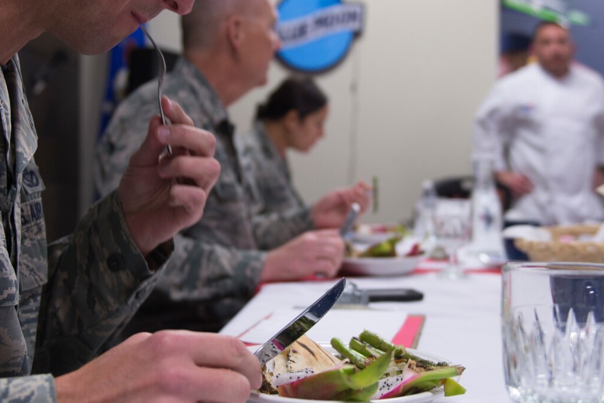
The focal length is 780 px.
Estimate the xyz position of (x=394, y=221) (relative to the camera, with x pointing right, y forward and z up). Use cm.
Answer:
(50, 426, -11)

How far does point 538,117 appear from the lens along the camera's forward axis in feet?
14.6

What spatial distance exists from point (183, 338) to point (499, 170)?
12.6ft

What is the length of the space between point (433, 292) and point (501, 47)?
16.7 ft

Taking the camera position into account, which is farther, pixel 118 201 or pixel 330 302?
pixel 118 201

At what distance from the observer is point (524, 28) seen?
621cm

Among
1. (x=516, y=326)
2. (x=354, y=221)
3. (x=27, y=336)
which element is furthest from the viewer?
(x=354, y=221)

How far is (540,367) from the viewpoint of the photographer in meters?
0.58

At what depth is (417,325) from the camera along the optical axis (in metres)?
1.19

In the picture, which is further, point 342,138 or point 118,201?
point 342,138

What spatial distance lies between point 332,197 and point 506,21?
14.8 feet

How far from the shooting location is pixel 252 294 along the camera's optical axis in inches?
71.0

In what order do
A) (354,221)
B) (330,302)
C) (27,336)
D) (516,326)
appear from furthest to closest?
(354,221) > (27,336) > (330,302) > (516,326)

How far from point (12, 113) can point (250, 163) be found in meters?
2.08

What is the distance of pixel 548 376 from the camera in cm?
57

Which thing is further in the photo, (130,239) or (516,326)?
(130,239)

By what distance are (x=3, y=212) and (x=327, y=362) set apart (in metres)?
0.42

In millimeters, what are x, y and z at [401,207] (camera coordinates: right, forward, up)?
(542, 4250, -28)

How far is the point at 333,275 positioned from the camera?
5.91 ft

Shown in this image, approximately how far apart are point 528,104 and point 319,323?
140 inches

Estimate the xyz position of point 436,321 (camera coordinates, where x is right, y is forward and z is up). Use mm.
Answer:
(219, 1291, -196)

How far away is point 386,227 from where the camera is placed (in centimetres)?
309

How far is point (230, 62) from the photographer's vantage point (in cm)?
230
